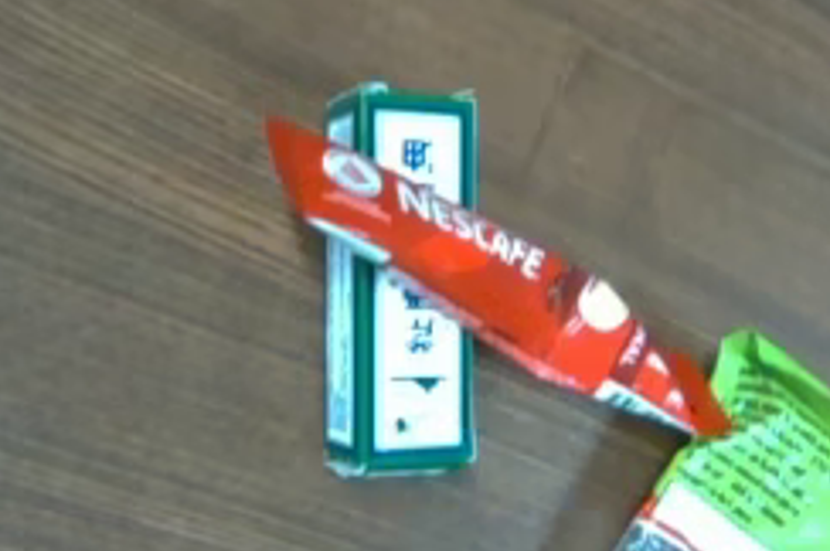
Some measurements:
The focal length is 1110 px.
Q1. 6 cm: is the red coffee stick sachet wider than that?
a) Yes b) No
A1. b

Q2. Camera distance of the red coffee stick sachet?
a) 60.1 cm b) 28.2 cm
A2. b

